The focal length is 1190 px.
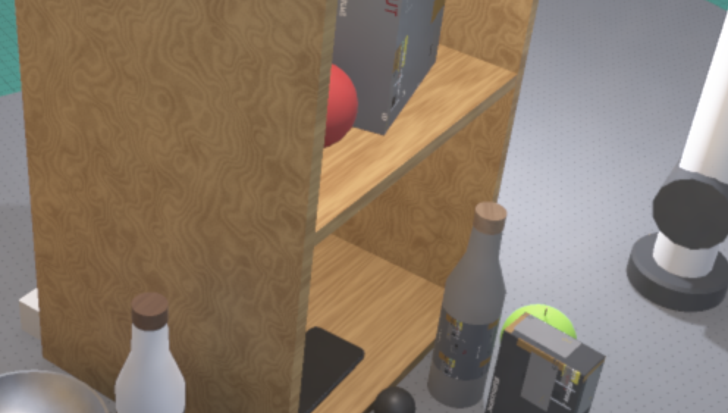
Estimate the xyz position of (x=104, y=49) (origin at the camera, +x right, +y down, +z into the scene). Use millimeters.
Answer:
(-211, -128, 961)

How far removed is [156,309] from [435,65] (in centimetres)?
39.7

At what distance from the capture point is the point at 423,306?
52.91 inches

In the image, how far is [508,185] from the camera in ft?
5.213

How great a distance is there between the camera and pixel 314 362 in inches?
48.74

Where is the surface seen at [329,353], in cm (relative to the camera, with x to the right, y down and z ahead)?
(-3.6, 15.5, 125.2)

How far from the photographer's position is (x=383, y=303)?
4.399 ft

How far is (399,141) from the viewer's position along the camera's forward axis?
106.5 cm

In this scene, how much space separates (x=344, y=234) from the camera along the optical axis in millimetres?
1425

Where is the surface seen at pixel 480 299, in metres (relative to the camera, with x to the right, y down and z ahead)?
(0.113, 0.090, 1.157)

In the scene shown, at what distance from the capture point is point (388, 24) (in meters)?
1.009

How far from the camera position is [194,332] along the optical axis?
1.064 metres

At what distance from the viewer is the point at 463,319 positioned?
46.12 inches

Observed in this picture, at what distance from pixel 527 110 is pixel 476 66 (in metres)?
0.577
